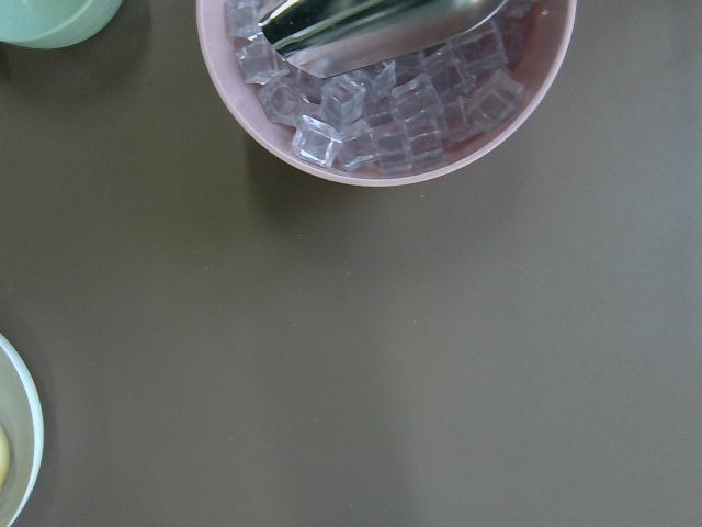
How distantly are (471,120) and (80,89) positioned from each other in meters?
0.29

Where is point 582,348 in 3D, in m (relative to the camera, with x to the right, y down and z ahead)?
(0.156, 0.059, 0.342)

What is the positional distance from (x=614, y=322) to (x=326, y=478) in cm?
22.7

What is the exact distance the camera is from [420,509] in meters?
0.36

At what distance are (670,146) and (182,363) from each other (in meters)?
0.37

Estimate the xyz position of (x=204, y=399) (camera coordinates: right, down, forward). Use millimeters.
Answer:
(-109, 101, 374)

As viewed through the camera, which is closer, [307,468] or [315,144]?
[315,144]

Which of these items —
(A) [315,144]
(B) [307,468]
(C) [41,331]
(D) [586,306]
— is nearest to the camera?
(A) [315,144]

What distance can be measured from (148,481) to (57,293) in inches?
6.23

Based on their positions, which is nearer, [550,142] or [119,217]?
[550,142]

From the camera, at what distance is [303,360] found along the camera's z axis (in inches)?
14.38

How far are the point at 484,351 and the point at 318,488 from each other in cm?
15.4

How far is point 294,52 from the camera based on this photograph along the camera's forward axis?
0.28m

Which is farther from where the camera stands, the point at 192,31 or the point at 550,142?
the point at 192,31

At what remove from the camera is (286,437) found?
36.7 centimetres

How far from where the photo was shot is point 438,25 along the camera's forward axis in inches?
10.66

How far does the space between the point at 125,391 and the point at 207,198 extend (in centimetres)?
15.8

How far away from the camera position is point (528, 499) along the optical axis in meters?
0.35

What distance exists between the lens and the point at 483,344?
1.149 ft

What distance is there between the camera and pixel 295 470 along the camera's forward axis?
367 mm

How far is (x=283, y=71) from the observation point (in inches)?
11.88

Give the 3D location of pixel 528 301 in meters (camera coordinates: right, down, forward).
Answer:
(0.120, 0.027, 0.346)

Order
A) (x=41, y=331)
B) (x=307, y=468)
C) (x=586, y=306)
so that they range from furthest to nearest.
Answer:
1. (x=41, y=331)
2. (x=307, y=468)
3. (x=586, y=306)
